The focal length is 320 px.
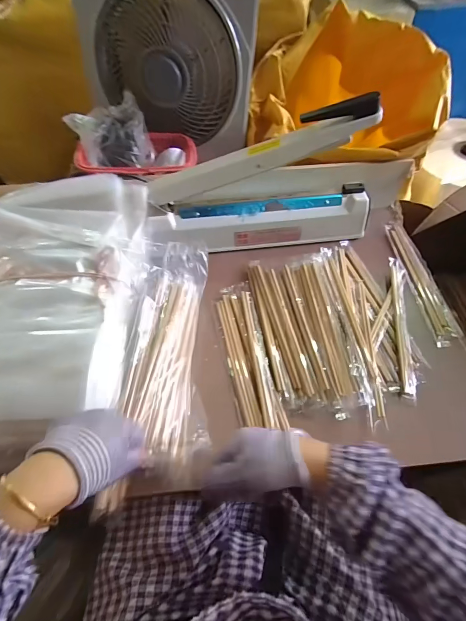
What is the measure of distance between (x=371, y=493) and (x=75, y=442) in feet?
0.849

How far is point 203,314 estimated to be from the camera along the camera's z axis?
0.553 metres

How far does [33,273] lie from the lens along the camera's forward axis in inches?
19.46

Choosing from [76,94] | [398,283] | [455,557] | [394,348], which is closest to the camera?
[455,557]

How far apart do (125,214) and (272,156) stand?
10.08 inches

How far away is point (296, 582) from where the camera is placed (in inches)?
16.01

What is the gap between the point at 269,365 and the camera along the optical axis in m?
0.495

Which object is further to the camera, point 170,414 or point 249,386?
point 249,386

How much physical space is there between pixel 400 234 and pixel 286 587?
0.613 metres

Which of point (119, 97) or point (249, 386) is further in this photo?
point (119, 97)

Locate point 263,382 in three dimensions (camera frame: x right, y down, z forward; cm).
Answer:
(4.5, 10.8, 47.8)

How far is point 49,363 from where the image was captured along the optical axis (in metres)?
0.393

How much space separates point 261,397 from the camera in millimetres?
465

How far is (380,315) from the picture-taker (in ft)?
1.763

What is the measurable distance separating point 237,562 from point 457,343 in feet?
1.490

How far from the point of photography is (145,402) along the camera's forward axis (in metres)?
0.405

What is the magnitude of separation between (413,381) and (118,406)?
0.416m

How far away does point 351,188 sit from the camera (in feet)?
1.944

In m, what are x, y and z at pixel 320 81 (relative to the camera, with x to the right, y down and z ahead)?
(0.220, -0.572, 0.803)

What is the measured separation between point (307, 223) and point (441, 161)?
0.761 m

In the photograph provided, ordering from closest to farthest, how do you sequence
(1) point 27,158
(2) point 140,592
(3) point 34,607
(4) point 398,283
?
(2) point 140,592, (4) point 398,283, (3) point 34,607, (1) point 27,158

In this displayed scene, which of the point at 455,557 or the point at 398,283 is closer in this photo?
the point at 455,557

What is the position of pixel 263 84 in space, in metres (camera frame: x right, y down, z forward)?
(0.068, -0.500, 0.711)
